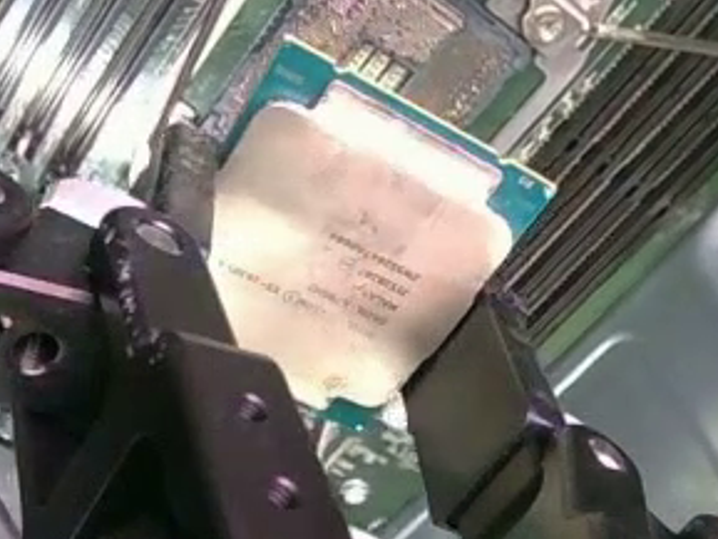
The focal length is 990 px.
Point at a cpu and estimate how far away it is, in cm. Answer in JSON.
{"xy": [356, 276], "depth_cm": 14.4}
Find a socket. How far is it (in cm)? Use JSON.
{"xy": [406, 1], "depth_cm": 21.2}
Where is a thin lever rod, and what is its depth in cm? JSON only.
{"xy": [716, 48], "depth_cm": 22.0}
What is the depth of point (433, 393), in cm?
14.9
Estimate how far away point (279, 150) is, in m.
0.134
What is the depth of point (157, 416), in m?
0.086
